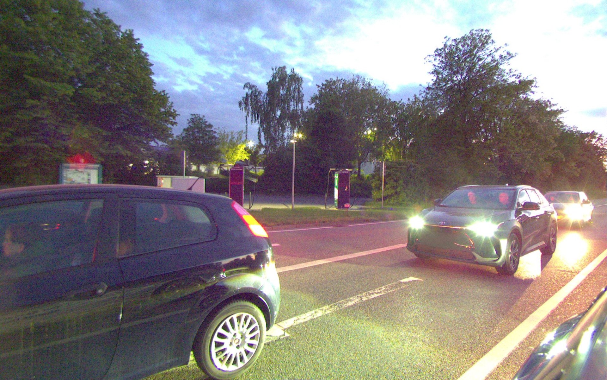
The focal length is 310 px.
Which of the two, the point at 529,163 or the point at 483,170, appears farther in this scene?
the point at 529,163

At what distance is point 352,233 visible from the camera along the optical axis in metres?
10.3

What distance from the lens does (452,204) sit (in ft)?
25.0

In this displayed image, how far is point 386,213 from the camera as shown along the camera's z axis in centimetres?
1711

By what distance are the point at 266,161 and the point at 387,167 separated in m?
14.6

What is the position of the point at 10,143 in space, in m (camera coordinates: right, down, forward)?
(-14.60, -2.06, 15.85)

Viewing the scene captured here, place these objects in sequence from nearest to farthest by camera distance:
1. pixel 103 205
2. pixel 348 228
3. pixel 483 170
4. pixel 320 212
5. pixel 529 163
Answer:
pixel 103 205
pixel 348 228
pixel 320 212
pixel 483 170
pixel 529 163

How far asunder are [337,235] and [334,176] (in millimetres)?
9930

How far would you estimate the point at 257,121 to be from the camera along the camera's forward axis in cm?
3508

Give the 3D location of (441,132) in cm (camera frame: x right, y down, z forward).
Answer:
(1451, -527, 3217)

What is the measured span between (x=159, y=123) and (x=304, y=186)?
18.3 meters

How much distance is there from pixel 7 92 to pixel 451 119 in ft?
129

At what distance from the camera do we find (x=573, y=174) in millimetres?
56023

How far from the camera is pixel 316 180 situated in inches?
1422

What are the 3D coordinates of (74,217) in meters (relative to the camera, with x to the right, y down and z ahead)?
(-1.48, 0.20, 2.07)

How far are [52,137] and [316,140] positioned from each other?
26.6 m

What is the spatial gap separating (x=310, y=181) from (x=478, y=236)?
30.4 meters

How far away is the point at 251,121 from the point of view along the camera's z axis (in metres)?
34.9

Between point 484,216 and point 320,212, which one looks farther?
point 320,212

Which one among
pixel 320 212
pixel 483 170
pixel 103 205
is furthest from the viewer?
pixel 483 170

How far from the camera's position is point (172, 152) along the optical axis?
114 feet

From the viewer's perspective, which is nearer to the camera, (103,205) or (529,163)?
(103,205)

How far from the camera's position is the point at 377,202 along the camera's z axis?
23364mm
